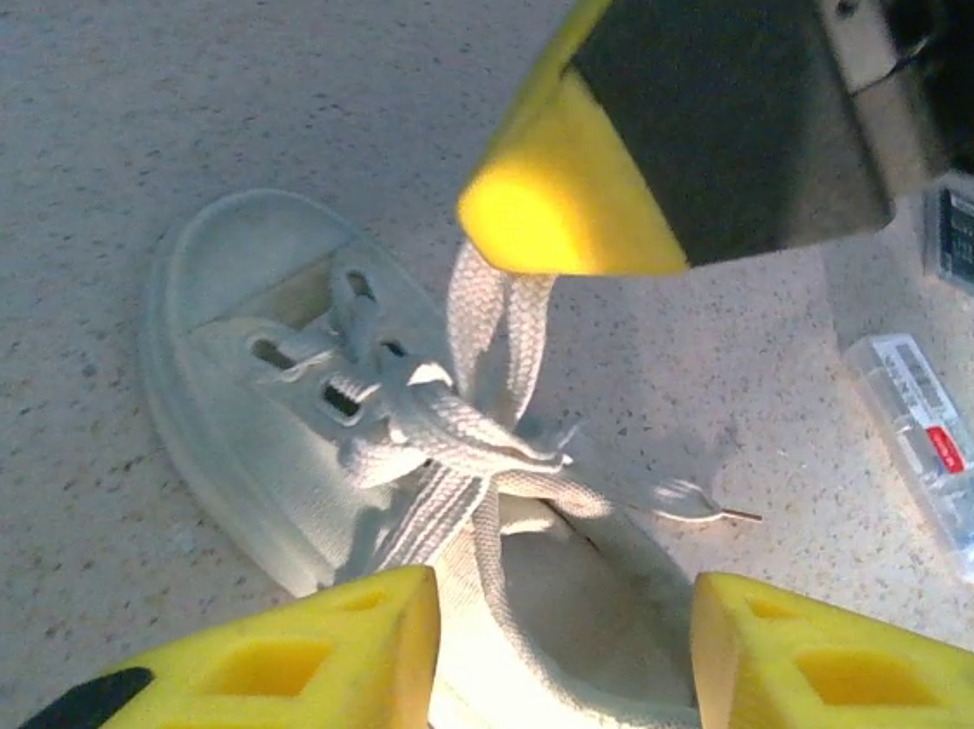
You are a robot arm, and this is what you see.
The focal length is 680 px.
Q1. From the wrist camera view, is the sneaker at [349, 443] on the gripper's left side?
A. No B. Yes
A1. B

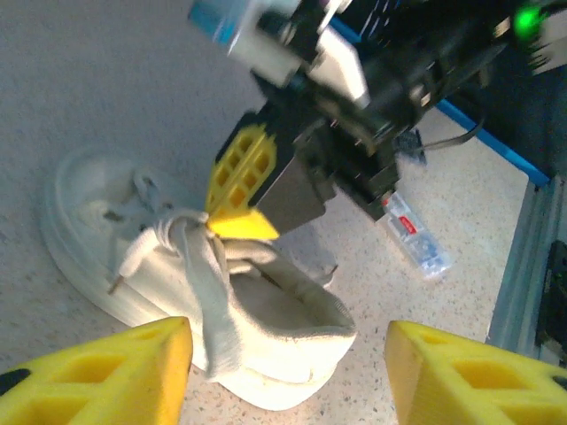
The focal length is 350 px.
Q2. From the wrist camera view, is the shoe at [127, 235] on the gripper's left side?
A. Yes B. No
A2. A

